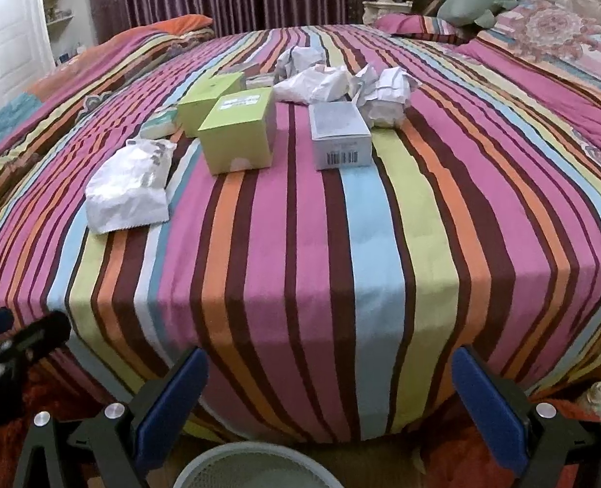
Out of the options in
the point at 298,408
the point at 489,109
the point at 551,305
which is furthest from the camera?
the point at 489,109

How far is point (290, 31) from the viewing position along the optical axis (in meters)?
1.08

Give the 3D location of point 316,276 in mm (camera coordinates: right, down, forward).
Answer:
(10, 19, 179)

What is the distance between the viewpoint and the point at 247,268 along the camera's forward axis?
18.7 centimetres

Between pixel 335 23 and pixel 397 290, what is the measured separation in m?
2.96

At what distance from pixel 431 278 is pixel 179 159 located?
26.1cm

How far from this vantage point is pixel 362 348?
185mm

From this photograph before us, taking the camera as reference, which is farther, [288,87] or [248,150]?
[288,87]

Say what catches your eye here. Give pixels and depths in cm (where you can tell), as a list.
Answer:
- white crumpled bag (131, 185): 21.2 cm
- white door (9, 24)
- barcode (343, 158): 23.1 cm

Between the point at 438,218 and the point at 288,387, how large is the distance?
0.568 feet

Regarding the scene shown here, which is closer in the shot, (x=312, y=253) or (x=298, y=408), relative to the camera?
(x=312, y=253)

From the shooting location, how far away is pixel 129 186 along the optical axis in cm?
21.1

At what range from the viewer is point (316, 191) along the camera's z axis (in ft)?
0.72

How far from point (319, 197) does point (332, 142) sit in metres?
0.05

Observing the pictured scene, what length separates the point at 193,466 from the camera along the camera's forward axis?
290mm

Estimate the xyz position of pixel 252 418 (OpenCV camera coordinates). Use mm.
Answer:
(-53, 174, 262)

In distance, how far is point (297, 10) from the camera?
2143mm

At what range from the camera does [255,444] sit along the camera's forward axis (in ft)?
1.01
